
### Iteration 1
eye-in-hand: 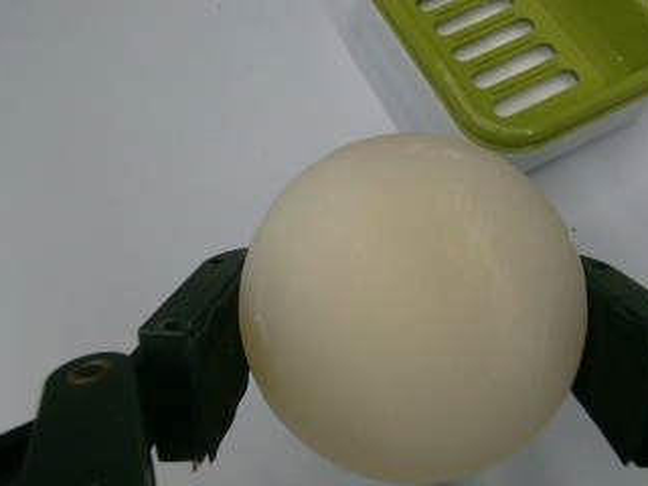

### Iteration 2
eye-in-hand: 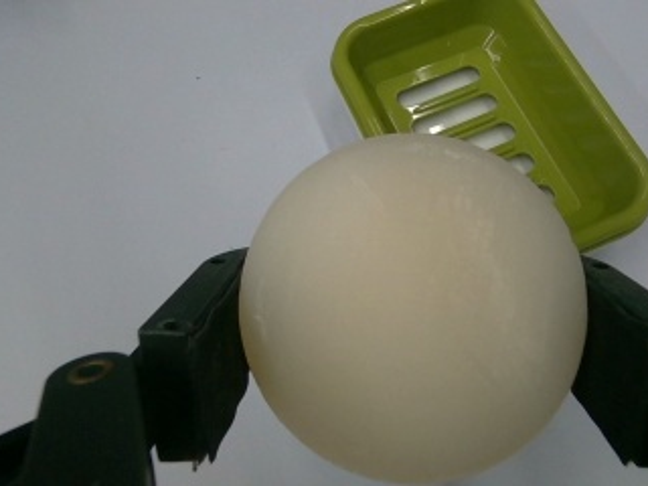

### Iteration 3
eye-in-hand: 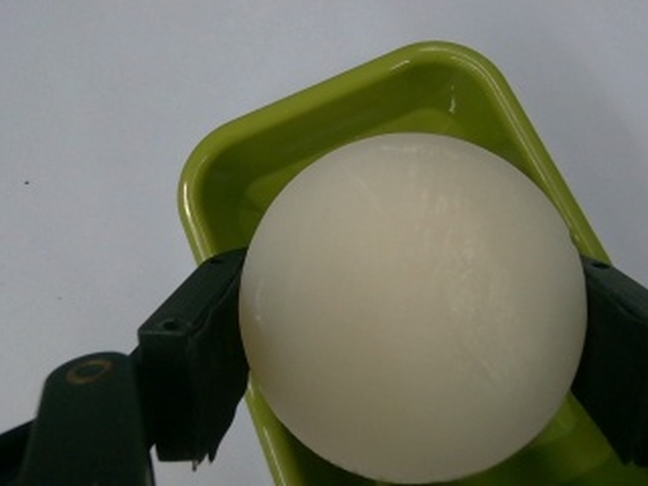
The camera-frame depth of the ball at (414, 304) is 66mm.
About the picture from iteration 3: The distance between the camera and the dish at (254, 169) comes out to 129mm.
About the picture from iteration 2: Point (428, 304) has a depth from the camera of 67mm.
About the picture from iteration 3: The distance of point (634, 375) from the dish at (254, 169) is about 103mm.
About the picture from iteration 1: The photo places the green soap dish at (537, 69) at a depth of 191mm.
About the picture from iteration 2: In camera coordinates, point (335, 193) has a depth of 73mm.
